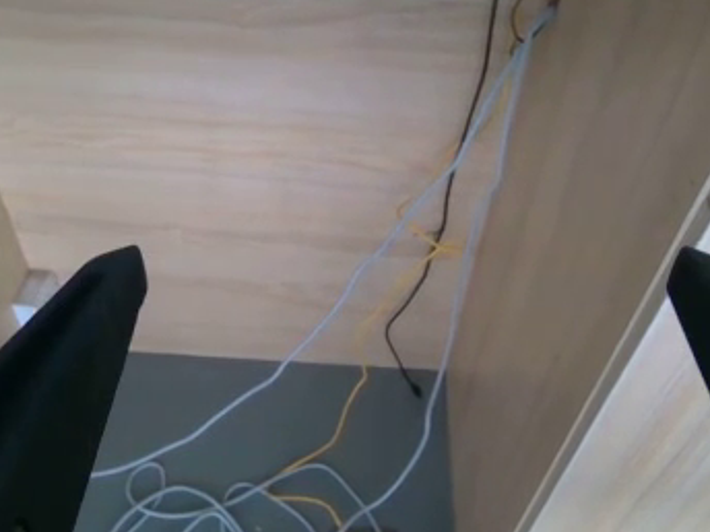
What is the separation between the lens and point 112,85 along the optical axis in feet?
2.942

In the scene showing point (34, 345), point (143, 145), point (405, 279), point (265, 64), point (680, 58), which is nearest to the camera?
point (34, 345)

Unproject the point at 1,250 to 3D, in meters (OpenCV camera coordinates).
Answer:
(-0.512, -0.021, 1.024)

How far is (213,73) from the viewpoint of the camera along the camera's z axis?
2.879 feet

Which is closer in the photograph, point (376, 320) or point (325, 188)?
point (325, 188)

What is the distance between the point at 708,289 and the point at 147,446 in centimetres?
112.1

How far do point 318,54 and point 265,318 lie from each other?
1.596 ft

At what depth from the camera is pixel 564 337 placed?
0.632 meters

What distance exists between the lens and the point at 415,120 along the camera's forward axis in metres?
0.902

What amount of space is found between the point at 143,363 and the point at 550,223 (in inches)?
32.12

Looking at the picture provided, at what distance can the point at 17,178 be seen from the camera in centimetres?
100.7

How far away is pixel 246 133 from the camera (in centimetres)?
93.4

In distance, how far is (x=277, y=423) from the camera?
115.7 centimetres

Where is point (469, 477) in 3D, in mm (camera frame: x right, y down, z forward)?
(165, 303, 983)

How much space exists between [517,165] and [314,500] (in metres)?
0.596

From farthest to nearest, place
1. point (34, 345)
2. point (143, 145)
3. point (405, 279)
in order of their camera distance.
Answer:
1. point (405, 279)
2. point (143, 145)
3. point (34, 345)

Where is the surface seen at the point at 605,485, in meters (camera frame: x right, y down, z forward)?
(0.224, 0.196, 0.611)

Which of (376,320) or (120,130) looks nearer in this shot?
(120,130)

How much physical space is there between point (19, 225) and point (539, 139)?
779mm

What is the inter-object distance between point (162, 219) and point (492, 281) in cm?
49.0

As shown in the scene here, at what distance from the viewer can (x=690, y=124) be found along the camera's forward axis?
43.5 centimetres

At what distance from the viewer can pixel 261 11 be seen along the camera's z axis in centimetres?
82.3

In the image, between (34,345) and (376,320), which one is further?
(376,320)
